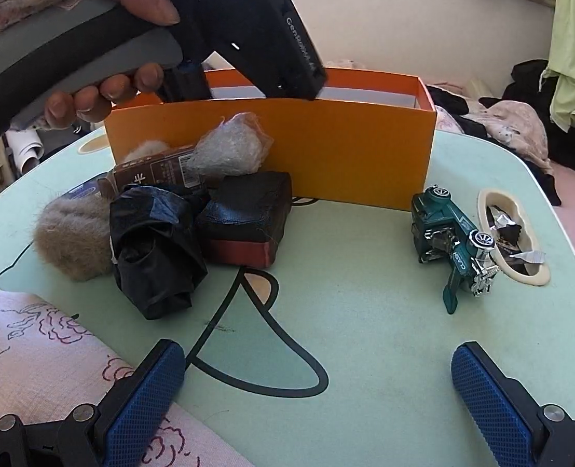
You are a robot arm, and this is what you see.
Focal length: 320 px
- Estimate depth: the pale green table at pixel (371, 425). (Unit: mm) Just the number.
= 90
- What is the distance between the camera and the cream oval dish at pixel (488, 197), in mm? Just the number.
= 204
- does the point at (117, 308) sit further than 300 mm away from the lens
Write 1 for yes and 0 for no.
= 0
